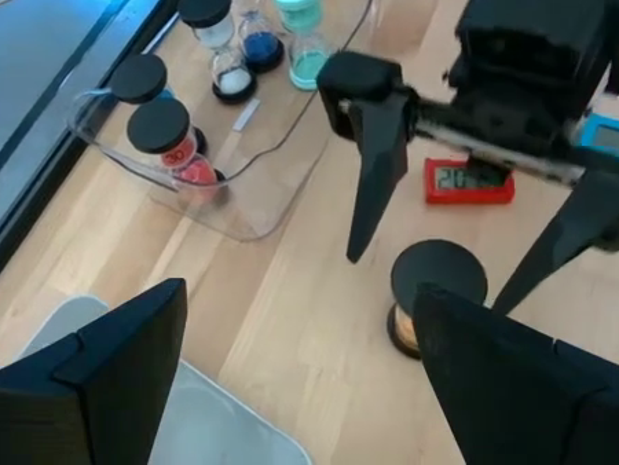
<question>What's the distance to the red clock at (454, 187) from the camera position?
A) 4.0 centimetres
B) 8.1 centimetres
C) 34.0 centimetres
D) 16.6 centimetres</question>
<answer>C</answer>
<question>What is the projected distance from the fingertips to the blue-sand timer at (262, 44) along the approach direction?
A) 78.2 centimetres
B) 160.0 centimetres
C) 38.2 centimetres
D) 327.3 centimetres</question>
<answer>C</answer>
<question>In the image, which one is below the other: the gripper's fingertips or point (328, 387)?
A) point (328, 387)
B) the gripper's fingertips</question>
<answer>A</answer>
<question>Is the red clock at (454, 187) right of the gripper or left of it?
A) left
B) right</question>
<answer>B</answer>
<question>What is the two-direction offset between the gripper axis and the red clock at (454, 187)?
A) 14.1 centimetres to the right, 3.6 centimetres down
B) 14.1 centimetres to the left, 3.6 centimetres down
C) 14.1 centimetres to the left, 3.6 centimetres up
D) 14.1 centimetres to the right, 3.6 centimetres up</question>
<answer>A</answer>
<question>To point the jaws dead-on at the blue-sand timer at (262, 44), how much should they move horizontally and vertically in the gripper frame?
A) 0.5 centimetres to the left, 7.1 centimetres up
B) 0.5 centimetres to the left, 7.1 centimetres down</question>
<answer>A</answer>
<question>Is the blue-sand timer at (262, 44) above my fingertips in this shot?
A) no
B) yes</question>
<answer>B</answer>
